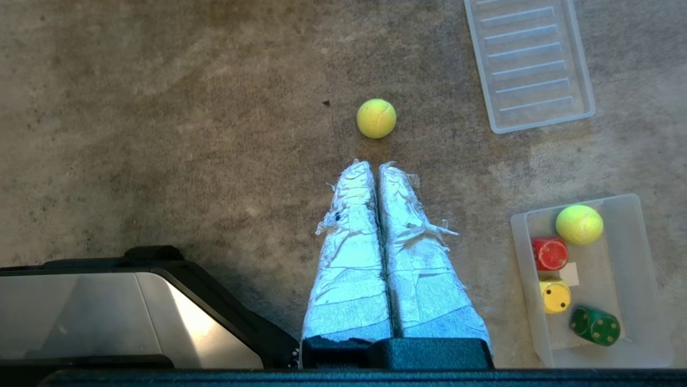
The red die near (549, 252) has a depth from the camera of 57.1 centimetres.
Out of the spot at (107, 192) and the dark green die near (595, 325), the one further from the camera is the spot at (107, 192).
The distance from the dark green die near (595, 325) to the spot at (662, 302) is 16.9 centimetres.
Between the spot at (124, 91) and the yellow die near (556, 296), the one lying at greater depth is the spot at (124, 91).
